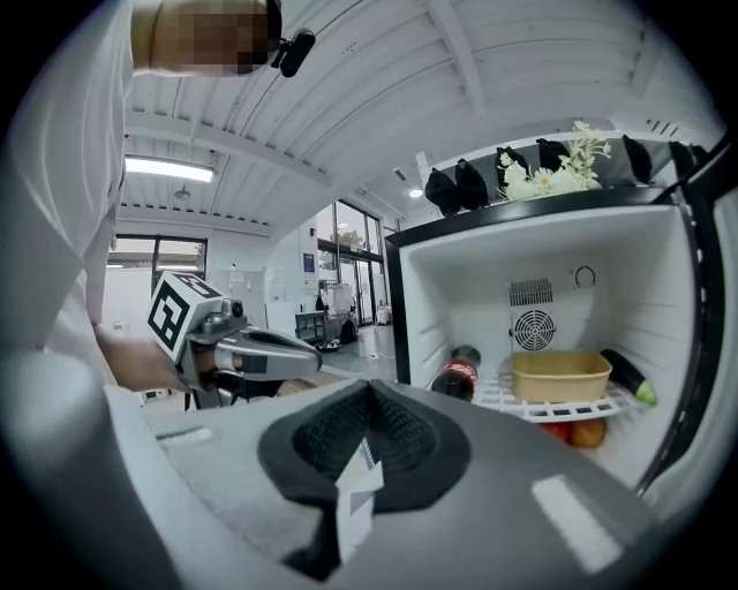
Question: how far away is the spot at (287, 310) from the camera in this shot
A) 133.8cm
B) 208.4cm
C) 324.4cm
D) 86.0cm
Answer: C

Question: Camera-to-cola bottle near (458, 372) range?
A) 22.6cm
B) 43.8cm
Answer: A

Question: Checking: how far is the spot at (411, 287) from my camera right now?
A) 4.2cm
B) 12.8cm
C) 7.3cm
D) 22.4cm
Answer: D

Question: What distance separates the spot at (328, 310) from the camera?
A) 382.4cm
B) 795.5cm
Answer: A

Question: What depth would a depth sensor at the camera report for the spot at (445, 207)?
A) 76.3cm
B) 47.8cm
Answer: A

